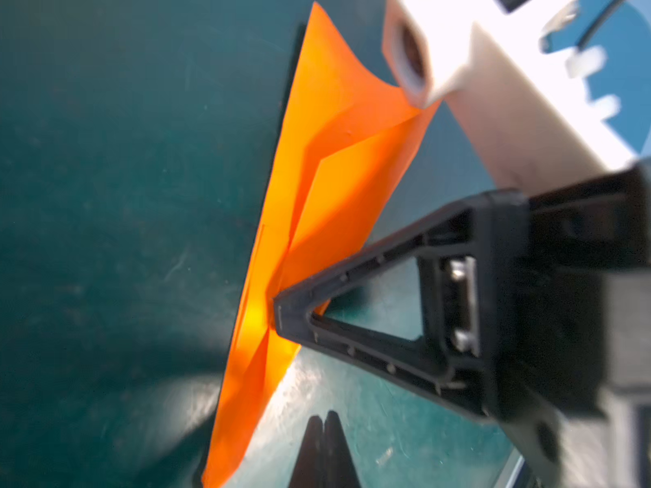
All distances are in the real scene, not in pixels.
Between the spot at (514, 338) and the spot at (136, 129), the distance is 13 centimetres.
Going straight from the spot at (250, 346) to the spot at (56, 334) covers 6 centimetres.
The depth at the spot at (136, 129) is 9 centimetres.
The distance from the camera to the spot at (140, 182) is 9 centimetres.
In this image, the depth of the spot at (128, 173) is roughly 9 centimetres.
